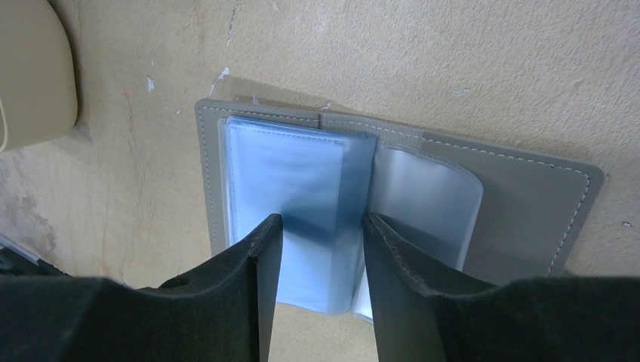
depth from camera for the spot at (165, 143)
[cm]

approximately 19.4 centimetres

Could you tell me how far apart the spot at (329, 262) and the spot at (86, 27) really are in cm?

approximately 19.0 centimetres

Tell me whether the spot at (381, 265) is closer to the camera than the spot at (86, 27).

yes

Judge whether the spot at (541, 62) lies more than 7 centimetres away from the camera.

yes

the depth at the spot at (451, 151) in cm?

approximately 12.6 centimetres

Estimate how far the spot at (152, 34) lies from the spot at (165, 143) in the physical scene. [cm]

approximately 6.0 centimetres

